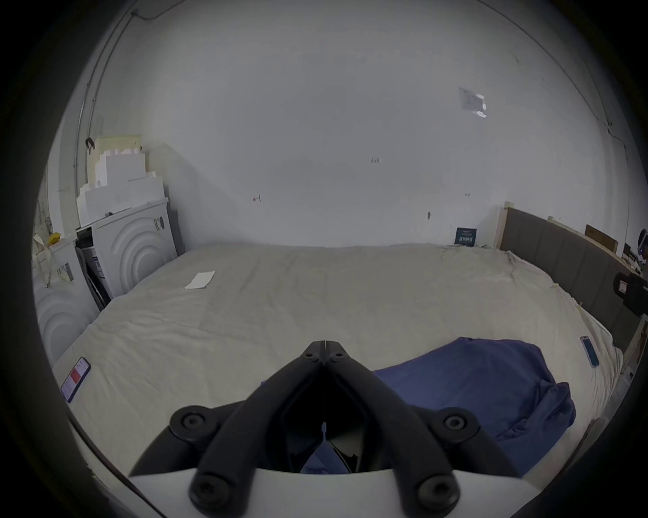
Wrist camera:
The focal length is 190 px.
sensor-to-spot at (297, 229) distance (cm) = 105.2
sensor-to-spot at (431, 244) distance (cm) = 100.7
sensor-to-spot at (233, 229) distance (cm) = 107.0
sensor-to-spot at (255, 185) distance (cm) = 96.2
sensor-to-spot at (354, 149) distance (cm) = 86.8
